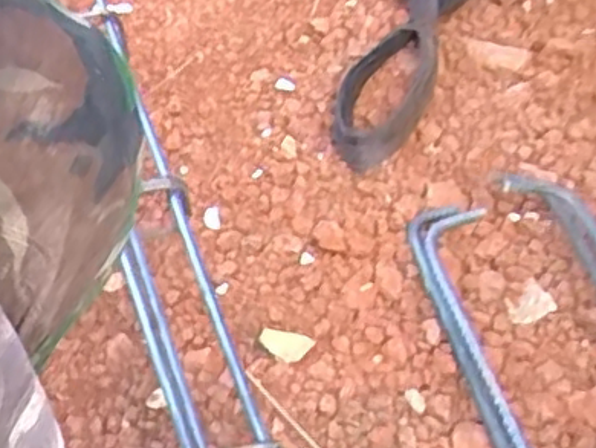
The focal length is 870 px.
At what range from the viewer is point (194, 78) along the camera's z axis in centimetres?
91.4

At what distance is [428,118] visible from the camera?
0.87 meters

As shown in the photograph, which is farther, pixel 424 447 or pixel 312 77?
pixel 312 77

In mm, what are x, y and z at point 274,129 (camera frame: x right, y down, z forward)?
(-23, -91, 841)

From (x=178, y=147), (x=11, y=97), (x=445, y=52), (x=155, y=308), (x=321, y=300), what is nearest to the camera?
(x=11, y=97)

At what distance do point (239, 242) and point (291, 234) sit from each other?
45mm

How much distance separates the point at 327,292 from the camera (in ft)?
2.40

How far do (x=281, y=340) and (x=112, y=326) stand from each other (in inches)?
5.39

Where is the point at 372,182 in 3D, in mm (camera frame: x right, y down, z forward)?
(67, -38, 807)

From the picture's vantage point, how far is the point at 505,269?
29.94 inches

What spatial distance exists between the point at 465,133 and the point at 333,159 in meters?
0.14

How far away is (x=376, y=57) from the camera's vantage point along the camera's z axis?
0.91 meters

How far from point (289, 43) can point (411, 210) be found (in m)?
0.26

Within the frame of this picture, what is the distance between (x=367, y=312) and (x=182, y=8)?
439 mm

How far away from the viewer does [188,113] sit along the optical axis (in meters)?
0.87

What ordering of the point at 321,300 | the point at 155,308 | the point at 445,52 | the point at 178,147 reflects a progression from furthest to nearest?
the point at 445,52 → the point at 178,147 → the point at 321,300 → the point at 155,308

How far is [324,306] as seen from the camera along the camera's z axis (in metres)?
0.72

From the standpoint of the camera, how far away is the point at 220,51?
3.068ft

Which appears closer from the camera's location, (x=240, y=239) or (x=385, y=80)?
(x=240, y=239)

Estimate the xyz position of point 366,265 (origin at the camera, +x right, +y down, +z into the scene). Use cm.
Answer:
(5.7, 3.5, 74.8)

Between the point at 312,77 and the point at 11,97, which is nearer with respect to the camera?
the point at 11,97

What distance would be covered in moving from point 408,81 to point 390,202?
0.507 feet

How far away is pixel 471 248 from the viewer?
78.4 cm
